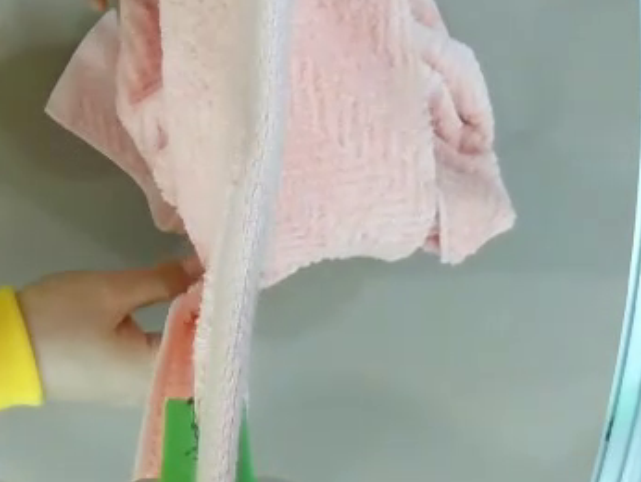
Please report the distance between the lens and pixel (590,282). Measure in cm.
49.1

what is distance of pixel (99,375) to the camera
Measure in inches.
12.9

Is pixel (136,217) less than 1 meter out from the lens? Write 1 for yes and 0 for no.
1

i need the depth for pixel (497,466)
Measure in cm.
51.2

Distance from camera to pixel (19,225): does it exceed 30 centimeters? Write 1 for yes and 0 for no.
1

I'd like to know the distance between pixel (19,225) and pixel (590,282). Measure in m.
0.434

